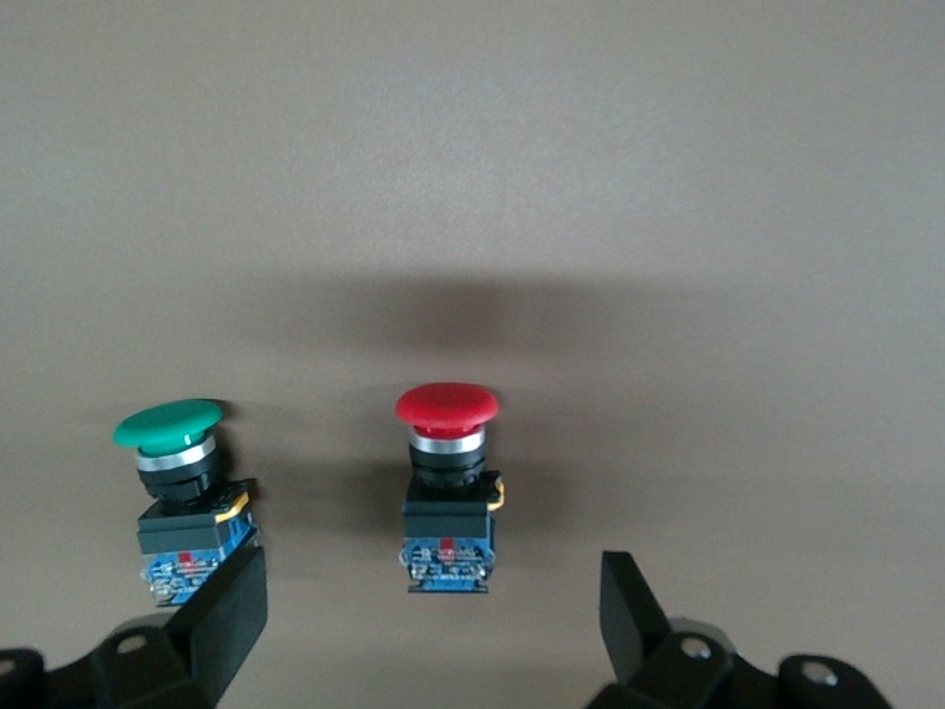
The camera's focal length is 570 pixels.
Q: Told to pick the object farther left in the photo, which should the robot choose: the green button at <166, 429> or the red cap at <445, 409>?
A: The green button.
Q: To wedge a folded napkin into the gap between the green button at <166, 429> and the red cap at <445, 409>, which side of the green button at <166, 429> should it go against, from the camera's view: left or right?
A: Right.
